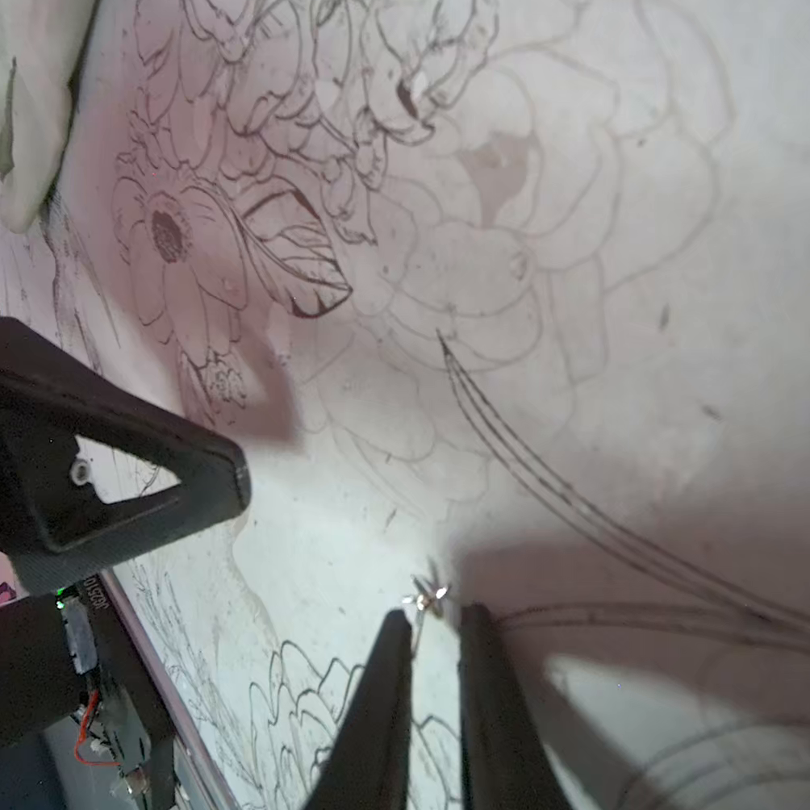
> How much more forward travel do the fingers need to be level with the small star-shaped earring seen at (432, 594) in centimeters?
1.0
